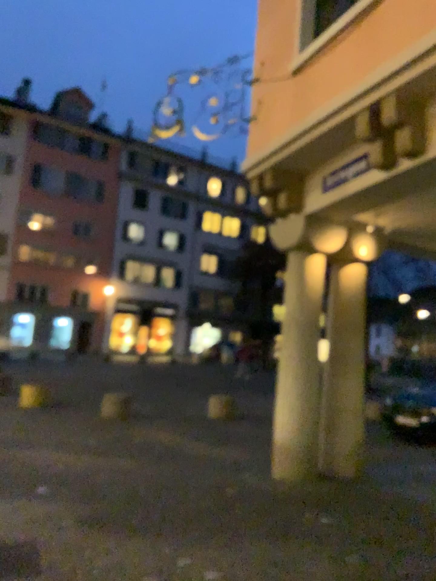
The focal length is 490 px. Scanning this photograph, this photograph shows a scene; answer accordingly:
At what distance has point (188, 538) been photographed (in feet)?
11.3

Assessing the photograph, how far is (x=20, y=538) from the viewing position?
3.33 meters

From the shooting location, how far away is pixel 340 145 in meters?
4.78

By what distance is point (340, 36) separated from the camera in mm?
4594

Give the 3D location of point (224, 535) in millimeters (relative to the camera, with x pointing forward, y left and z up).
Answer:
(3537, -55, -1797)

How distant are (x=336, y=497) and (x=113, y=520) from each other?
7.67ft

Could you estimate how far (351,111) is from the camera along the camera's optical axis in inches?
166

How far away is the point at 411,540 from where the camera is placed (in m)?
3.87

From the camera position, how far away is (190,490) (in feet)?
14.9

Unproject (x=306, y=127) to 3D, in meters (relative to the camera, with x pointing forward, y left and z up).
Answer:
(4.92, -0.89, 1.56)

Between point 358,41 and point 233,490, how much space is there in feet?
13.9

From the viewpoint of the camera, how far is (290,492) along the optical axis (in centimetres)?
489

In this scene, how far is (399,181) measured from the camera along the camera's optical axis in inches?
173

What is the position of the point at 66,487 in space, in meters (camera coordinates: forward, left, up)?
(4.39, 1.34, -1.81)
